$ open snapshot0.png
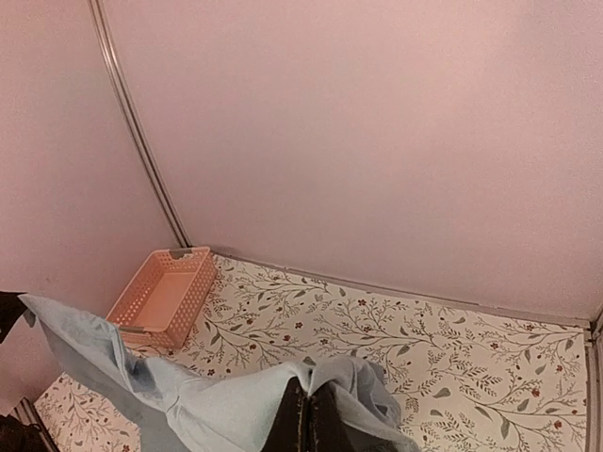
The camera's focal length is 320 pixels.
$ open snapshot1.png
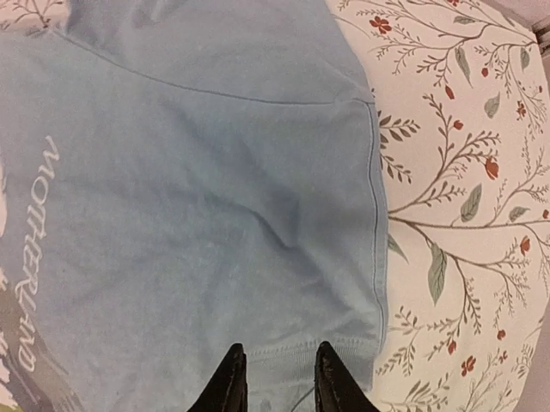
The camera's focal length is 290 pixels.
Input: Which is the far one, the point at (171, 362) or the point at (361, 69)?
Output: point at (361, 69)
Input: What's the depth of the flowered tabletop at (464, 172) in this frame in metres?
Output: 0.167
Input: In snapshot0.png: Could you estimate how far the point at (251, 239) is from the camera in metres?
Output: 0.861
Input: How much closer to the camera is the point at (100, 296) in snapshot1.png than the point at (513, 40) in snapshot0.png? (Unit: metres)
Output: 0.192
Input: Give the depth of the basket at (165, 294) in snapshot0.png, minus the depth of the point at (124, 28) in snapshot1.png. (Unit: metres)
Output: 0.695
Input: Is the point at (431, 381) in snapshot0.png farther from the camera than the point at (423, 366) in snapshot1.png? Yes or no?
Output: Yes.
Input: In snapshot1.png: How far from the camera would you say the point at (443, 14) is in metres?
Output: 0.170
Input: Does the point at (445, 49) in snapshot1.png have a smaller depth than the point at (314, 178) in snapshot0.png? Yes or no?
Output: Yes.
